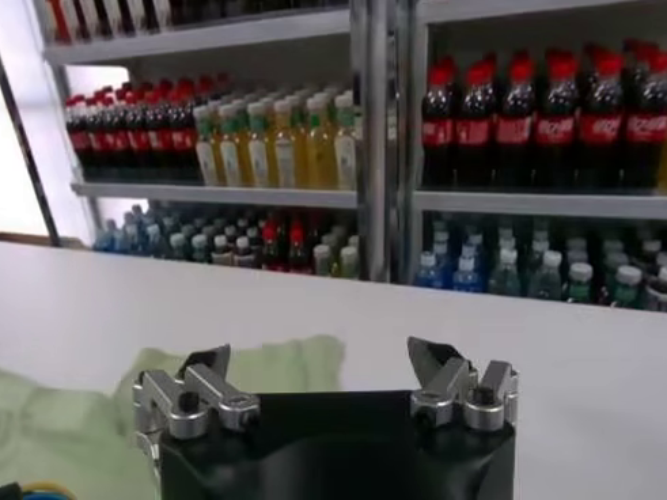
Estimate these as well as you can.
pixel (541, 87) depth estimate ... 88.5 cm
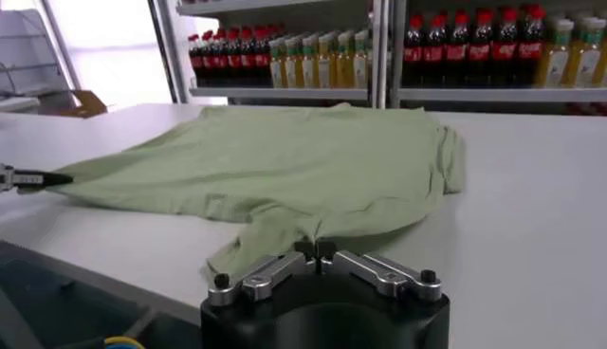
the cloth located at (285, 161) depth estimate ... 48.1 cm
